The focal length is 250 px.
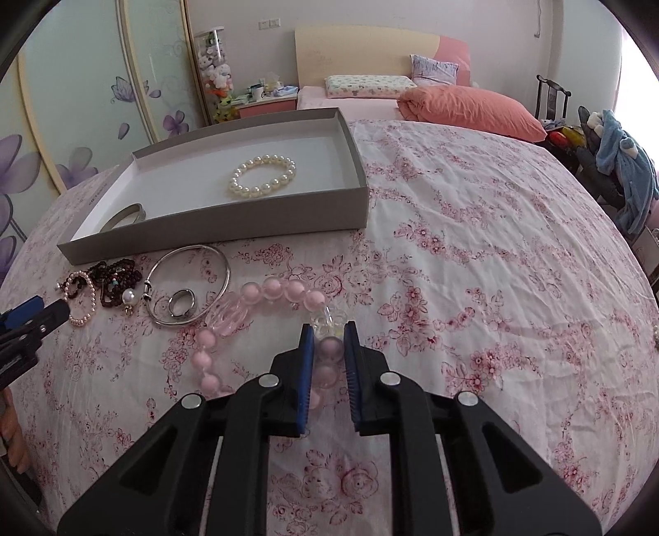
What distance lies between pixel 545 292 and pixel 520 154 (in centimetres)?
28.6

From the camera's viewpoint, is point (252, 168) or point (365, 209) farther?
point (252, 168)

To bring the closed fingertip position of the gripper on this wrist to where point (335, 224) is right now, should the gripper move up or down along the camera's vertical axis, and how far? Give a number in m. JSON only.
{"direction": "up", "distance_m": 0.066}

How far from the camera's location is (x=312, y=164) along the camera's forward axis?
9.53 inches

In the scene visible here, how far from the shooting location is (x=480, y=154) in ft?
0.874

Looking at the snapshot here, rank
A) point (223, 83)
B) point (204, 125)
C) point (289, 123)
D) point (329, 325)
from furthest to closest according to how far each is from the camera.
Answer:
point (204, 125), point (223, 83), point (289, 123), point (329, 325)

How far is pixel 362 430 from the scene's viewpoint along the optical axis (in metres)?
0.061

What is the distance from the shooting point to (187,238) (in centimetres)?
17.0

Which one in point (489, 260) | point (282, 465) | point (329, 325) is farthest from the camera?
point (489, 260)

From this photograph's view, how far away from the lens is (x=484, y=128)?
2.789 ft

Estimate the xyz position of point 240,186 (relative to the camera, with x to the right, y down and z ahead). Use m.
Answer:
(-0.079, -0.072, 0.210)

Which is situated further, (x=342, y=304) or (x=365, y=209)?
(x=365, y=209)

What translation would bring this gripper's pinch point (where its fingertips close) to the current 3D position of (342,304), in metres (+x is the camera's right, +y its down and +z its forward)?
(0.007, -0.016, 0.012)

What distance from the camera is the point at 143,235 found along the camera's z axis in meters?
0.160

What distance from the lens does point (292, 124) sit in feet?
0.963

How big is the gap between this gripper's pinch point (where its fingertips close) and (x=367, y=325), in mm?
20

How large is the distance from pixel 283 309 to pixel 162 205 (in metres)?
0.195

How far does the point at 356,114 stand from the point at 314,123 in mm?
1122

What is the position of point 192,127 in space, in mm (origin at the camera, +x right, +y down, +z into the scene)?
(-1121, -1152, 1633)

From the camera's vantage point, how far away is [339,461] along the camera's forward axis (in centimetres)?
8.8

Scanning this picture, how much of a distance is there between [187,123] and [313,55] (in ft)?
3.725

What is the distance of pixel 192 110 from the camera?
158.8 cm

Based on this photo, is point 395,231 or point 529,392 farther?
point 395,231

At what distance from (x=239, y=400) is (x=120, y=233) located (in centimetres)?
18.3

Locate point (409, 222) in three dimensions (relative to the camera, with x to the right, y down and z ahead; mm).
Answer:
(60, -34, 182)

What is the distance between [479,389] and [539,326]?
0.216 feet

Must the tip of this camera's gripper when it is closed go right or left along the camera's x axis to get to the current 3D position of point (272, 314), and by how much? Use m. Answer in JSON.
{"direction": "left", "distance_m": 0.033}
